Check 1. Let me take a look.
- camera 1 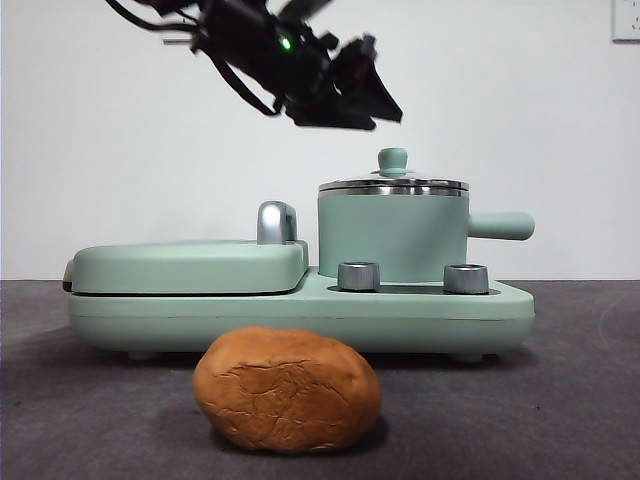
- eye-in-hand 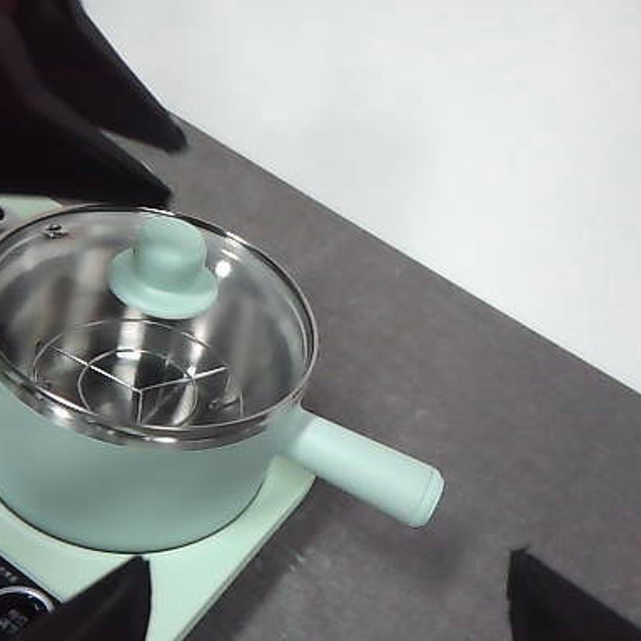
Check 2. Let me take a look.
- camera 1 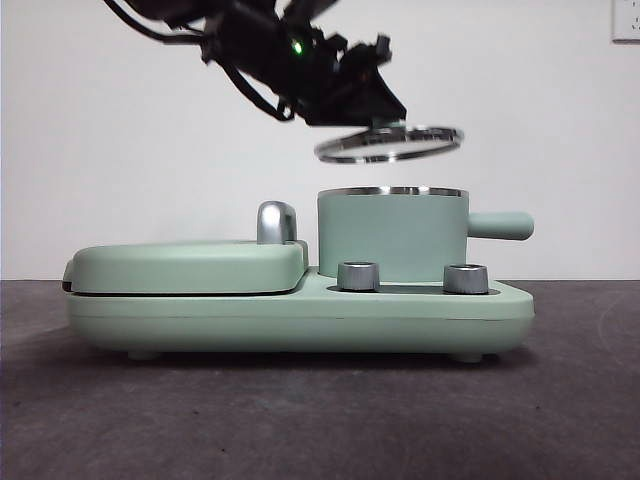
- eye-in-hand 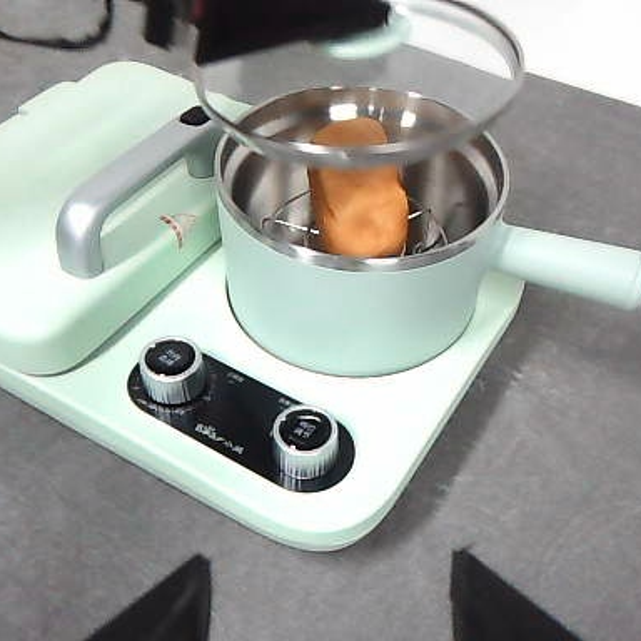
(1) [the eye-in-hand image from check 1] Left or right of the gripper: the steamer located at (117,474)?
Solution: left
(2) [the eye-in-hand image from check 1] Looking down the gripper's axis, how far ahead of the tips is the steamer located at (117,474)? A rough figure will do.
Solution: 18 centimetres
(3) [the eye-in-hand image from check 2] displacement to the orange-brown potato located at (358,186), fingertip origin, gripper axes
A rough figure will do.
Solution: right 2 centimetres; up 3 centimetres; forward 31 centimetres
